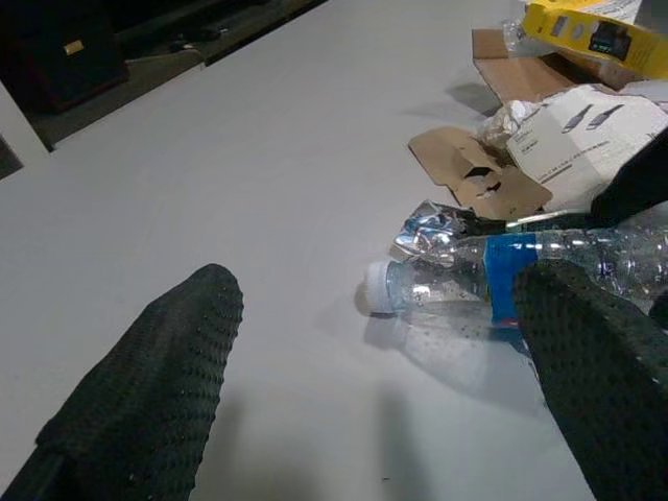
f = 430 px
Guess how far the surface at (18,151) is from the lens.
82.4 cm
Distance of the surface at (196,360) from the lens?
7.3 cm
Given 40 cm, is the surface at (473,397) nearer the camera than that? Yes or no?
yes
